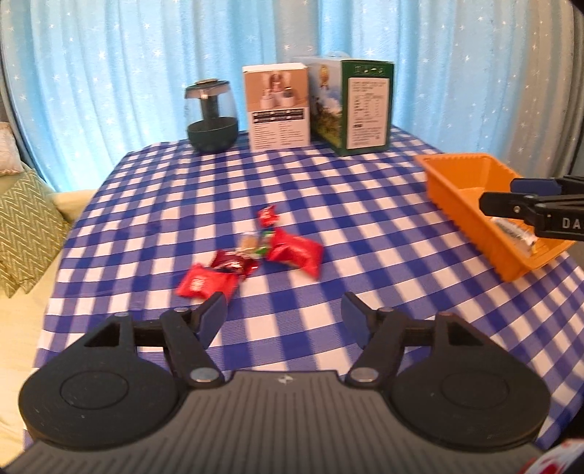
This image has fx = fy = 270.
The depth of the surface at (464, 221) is 32.4 cm.
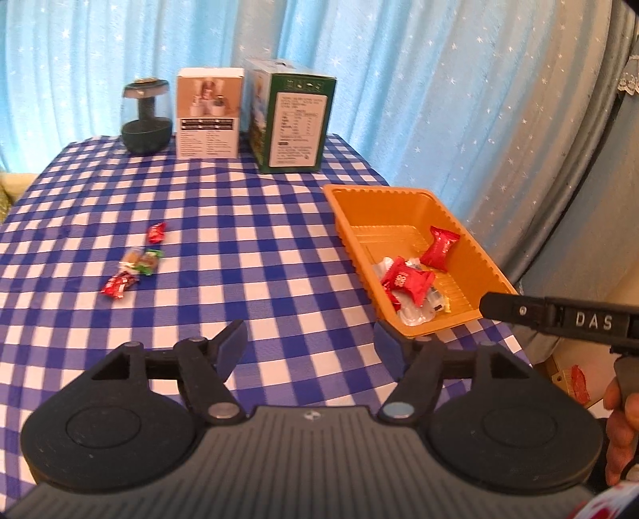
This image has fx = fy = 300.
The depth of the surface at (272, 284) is 36.8 cm.
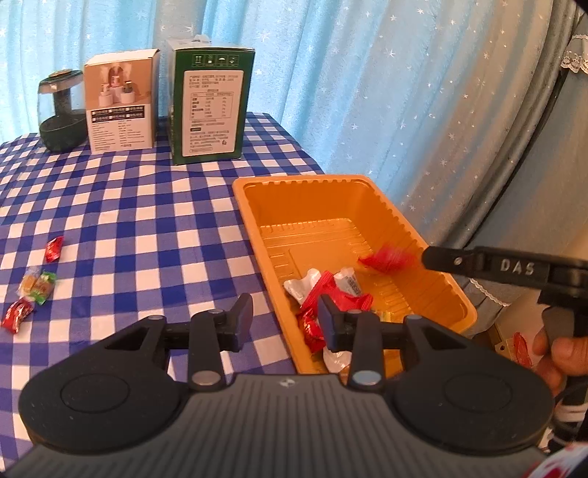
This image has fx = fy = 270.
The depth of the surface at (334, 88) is 70.2 cm.
